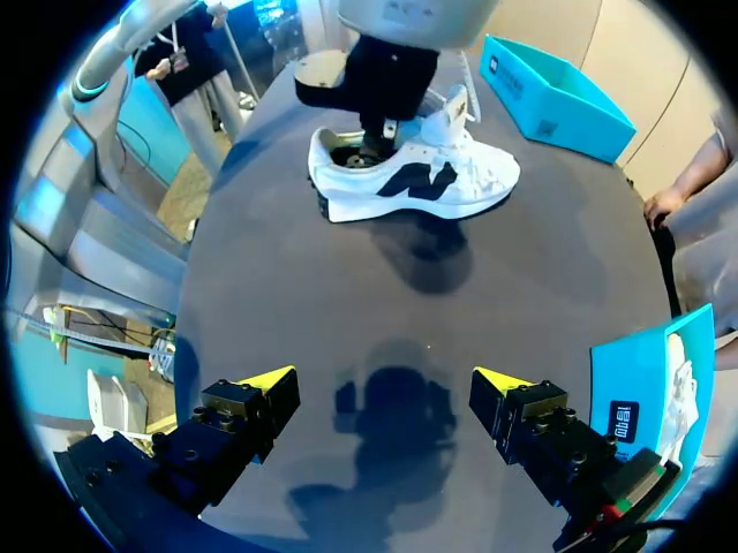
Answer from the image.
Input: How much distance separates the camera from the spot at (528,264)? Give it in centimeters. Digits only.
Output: 29.0
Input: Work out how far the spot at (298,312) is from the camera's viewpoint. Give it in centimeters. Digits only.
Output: 28.8
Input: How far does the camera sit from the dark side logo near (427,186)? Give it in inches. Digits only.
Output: 10.6
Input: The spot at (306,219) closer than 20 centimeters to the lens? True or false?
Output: false
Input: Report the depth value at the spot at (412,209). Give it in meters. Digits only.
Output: 0.324
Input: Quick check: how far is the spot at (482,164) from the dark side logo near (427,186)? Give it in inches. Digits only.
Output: 3.3
